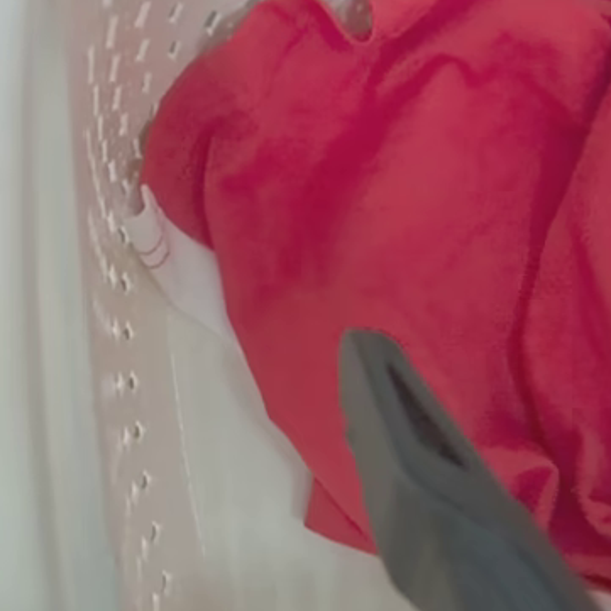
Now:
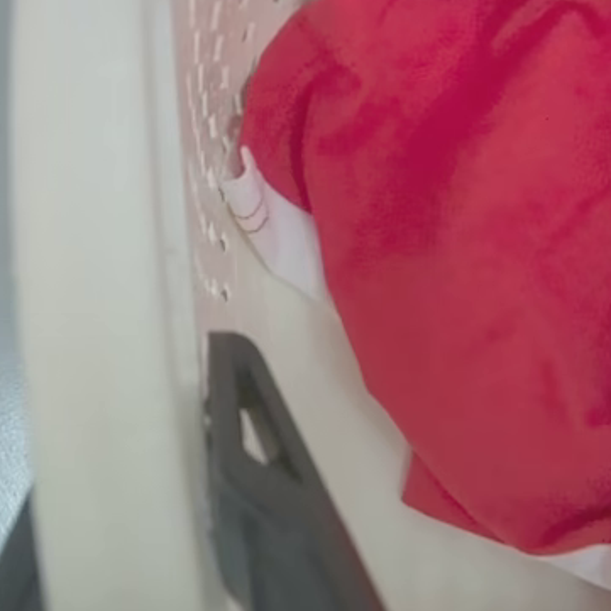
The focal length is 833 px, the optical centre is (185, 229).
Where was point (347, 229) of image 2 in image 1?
moved
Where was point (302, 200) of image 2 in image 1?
moved
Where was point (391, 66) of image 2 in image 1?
moved
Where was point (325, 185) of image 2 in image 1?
moved
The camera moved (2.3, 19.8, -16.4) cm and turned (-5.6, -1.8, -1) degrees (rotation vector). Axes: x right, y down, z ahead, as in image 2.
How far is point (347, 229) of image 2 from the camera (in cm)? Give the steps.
Match in image 1: it moved, so can't triangulate
Estimated depth: about 18.8 cm
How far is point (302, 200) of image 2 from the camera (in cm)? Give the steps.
Match in image 1: it moved, so can't triangulate
Estimated depth: about 19.3 cm
